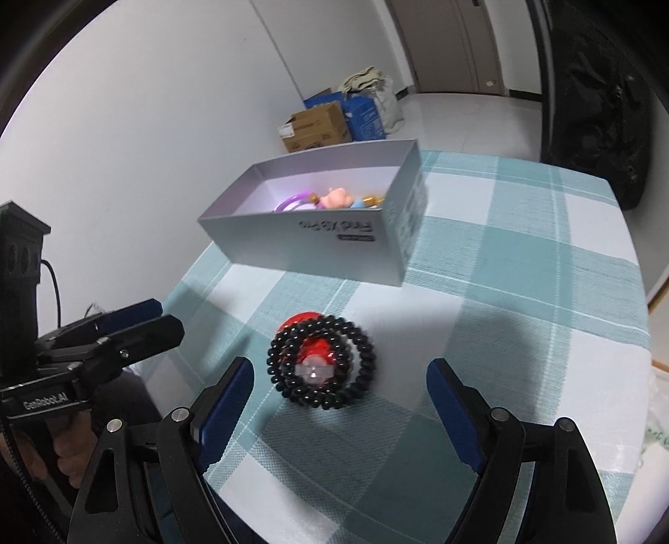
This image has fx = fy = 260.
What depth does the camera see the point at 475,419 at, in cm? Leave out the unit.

6.6

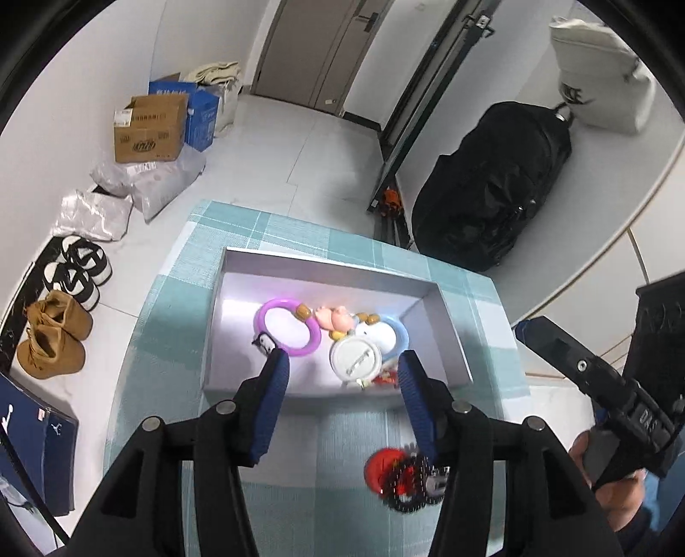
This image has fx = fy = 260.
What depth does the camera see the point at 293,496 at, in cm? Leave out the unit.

13.8

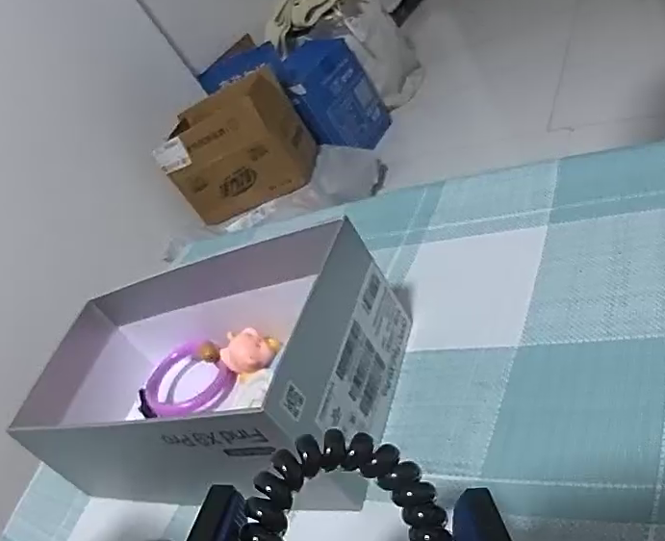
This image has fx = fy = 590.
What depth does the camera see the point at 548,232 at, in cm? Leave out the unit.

26.2

